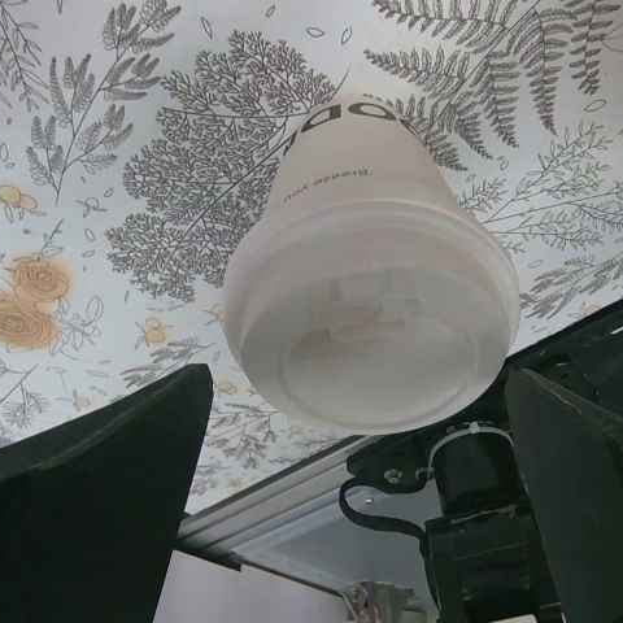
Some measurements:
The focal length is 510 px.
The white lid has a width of 0.081m.
